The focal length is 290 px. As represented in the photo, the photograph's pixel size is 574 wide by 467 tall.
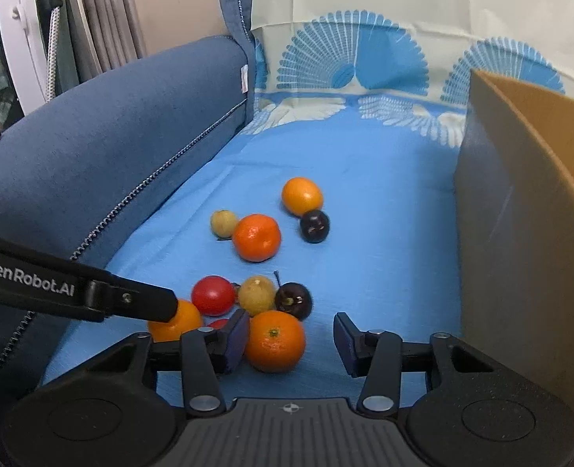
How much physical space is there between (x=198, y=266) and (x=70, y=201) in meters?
0.139

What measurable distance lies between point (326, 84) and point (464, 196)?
13.96 inches

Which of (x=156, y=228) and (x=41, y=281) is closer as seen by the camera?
(x=41, y=281)

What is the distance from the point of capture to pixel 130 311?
11.9 cm

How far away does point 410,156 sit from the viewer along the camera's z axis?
1.114 feet

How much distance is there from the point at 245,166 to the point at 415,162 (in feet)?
0.700

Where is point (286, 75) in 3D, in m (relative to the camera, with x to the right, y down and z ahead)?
(-0.002, -0.292, 0.491)

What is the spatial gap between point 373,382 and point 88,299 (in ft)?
0.305

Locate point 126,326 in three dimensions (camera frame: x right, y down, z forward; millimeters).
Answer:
(-131, 74, 205)

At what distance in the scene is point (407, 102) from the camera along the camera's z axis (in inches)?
17.81

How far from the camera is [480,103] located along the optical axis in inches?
7.93

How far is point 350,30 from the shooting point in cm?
41.5

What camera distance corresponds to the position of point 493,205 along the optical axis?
0.158m

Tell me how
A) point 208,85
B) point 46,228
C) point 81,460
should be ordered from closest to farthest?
point 81,460, point 46,228, point 208,85

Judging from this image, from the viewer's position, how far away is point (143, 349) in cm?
7.8

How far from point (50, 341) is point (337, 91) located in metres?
0.556

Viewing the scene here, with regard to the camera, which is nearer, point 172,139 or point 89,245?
point 89,245

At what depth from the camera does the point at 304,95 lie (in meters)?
0.510

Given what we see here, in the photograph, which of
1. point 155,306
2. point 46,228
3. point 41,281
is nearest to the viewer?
point 41,281

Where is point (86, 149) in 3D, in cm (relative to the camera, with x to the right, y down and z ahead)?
(-19.2, -8.3, 22.7)

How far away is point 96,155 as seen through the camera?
23.9 cm

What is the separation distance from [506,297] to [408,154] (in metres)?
0.265

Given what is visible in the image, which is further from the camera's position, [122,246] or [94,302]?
[122,246]
